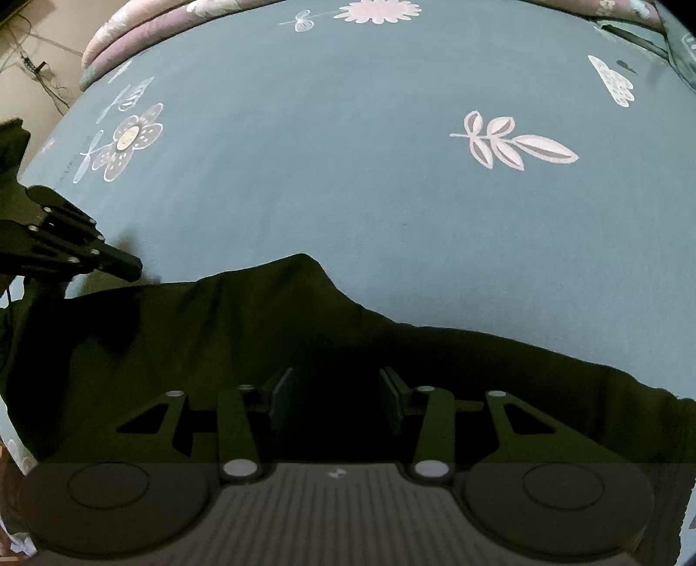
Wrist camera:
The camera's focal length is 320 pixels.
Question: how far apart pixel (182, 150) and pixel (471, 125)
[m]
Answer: approx 0.311 m

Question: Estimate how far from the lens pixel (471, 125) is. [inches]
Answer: Depth: 9.6 in.

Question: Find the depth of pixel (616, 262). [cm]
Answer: Somewhere near 17.2 cm.

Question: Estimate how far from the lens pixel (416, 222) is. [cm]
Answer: Estimated at 21.9 cm.

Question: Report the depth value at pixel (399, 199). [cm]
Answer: I'd estimate 22.9 cm.

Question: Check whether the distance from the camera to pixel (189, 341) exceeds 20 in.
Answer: no

